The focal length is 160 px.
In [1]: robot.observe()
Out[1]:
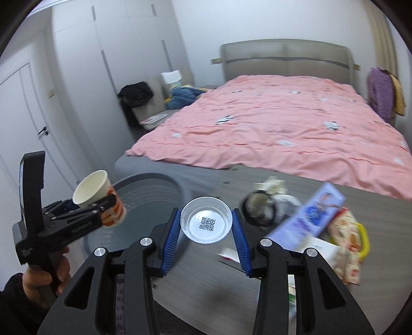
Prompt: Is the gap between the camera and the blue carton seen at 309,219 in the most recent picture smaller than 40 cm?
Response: Yes

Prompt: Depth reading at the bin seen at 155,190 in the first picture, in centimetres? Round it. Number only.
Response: 39

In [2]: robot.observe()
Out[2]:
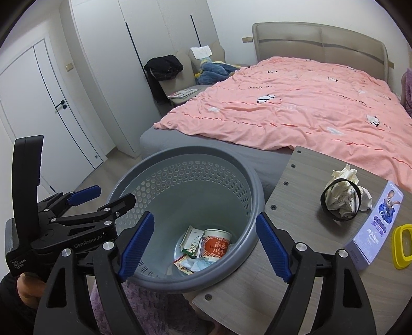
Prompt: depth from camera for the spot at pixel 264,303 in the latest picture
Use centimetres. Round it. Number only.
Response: 12

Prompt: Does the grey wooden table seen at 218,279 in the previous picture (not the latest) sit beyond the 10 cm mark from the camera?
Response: Yes

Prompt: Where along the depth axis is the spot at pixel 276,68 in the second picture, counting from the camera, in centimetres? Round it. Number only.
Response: 123

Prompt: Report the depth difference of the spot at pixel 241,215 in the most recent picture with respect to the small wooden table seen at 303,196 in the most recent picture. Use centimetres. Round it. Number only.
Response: 10

